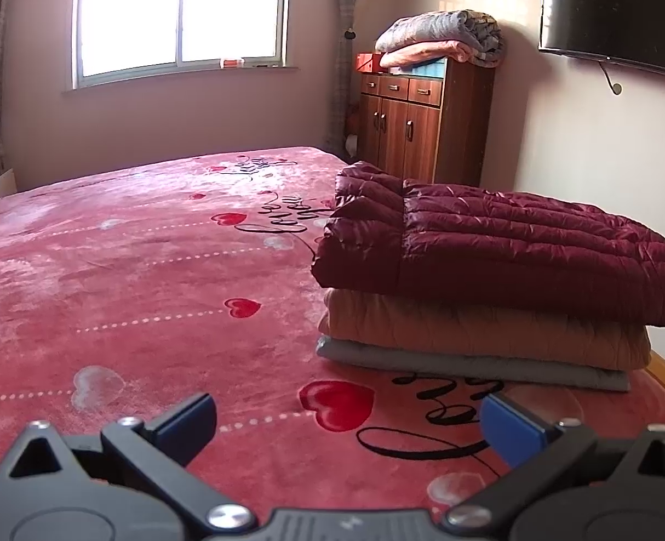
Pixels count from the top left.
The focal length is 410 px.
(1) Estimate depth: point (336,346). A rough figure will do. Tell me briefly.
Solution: Close to 0.48 m.
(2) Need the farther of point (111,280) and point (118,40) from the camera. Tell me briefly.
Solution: Farther: point (118,40)
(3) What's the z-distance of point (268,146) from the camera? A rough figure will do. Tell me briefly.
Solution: Point (268,146) sits about 2.62 m away.
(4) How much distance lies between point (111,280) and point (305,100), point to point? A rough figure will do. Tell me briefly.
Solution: About 2.24 m.
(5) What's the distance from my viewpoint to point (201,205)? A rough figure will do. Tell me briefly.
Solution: Its depth is about 0.98 m.
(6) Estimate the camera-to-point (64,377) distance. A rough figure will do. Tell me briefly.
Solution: Approximately 0.44 m.
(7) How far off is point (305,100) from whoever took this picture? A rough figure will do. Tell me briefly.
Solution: 2.57 m.
